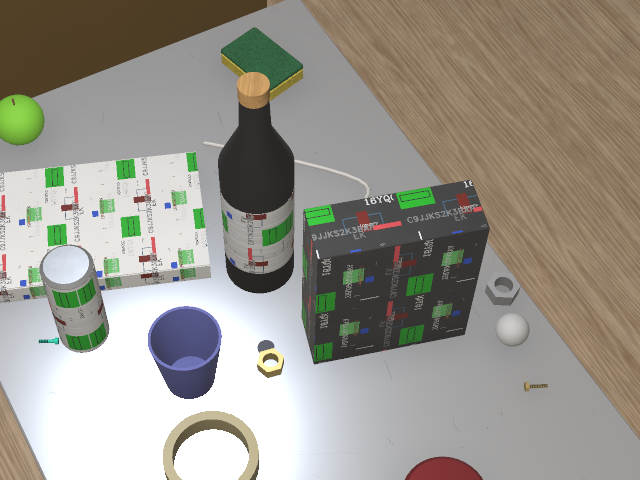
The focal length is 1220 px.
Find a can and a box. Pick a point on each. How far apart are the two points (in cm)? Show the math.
Can: at (75, 298), depth ≈ 119.9 cm
Box: at (391, 270), depth ≈ 116.8 cm
Gap in the image plane ≈ 31.1 cm
Depth gap = 119.9 - 116.8 = 3.1 cm
Straight-line distance = sqrt(gap in the image plane^2 + depth gap^2) = sqrt(31.1^2 + 3.1^2) = 31.3 cm
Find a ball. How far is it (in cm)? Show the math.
Position in the image: (512, 329)
Edges: (501, 318), (524, 341)
Size in pixels = sqrt((524 - 501)^2 + (341 - 318)^2) = 33 px
Actual size ≈ 3.4 cm
Distance = focal length * actual size / size in pixels = 1220 * 3.4 / 33 = 125.7 cm
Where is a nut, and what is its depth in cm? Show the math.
Position in the image: (273, 356)
Edges: (270, 349), (270, 377)
Size in pixels = 377 - 349 = 28 px
Actual size ≈ 3.0 cm
Distance = focal length * actual size / size in pixels = 1220 * 3.0 / 28 = 130.7 cm
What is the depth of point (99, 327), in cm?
126.6
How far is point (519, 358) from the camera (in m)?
1.30
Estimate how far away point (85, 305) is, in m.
1.22
